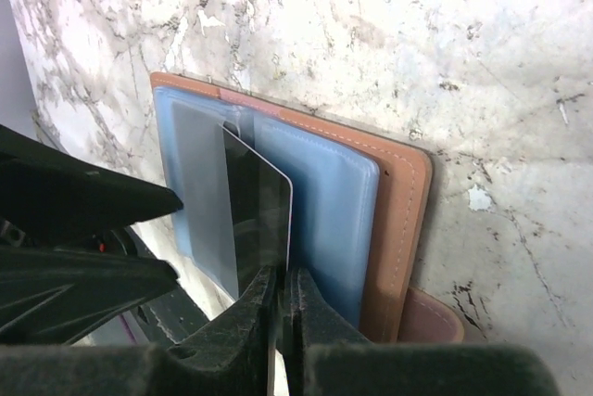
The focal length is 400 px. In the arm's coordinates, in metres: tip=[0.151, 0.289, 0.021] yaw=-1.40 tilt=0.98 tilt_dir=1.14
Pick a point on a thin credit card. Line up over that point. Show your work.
Thin credit card: at (260, 185)
Going straight down, the gripper lands at: (309, 265)
Gap right in the image ≈ -0.011 m
Gap up in the image ≈ 0.032 m
Image right, in the arm's axes = (cos(yaw), sin(yaw)) = (cos(-1.40), sin(-1.40)) = (0.170, -0.985)
Image up, in the arm's axes = (-sin(yaw), cos(yaw)) = (0.985, 0.170)
Move = gap right * image right + gap up * image up = -0.011 * (0.170, -0.985) + 0.032 * (0.985, 0.170) = (0.030, 0.016) m
New position = tip + move = (0.151, 0.289) + (0.030, 0.016) = (0.181, 0.305) m
Length of the move = sqrt(0.030^2 + 0.016^2) = 0.034 m
Lined up before the move (within 0.02 m)? 0.034 >= 0.02, so no
